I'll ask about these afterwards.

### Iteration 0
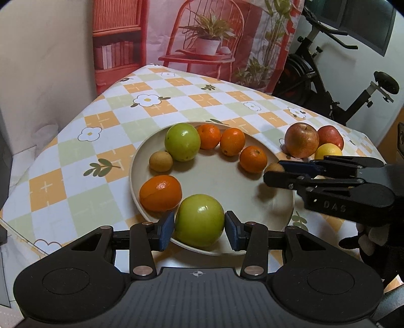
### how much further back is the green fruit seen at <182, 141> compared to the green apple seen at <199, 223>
8.1 cm

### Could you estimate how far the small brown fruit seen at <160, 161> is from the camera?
21.4 cm


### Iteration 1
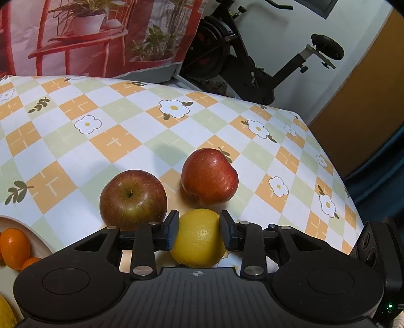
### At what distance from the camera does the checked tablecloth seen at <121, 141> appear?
24.9 cm

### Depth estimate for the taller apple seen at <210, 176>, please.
19.8 cm

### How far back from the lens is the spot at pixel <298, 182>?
32.7 cm

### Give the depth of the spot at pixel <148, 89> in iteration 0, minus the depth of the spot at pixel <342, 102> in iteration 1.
-19.6 cm

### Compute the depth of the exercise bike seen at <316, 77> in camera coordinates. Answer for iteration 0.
106.0 cm

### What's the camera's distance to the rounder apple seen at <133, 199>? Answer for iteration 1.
14.9 cm

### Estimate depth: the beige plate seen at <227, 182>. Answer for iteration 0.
23.7 cm

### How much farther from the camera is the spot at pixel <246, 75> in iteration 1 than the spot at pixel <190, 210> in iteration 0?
89.1 cm

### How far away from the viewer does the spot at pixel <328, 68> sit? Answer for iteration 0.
112.9 cm

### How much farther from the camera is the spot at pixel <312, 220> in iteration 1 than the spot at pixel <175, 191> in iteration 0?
10.0 cm

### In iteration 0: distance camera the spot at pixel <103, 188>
20.3 cm

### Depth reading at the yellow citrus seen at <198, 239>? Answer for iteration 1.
14.9 cm

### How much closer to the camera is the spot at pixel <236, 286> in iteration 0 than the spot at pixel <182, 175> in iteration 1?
16.2 cm

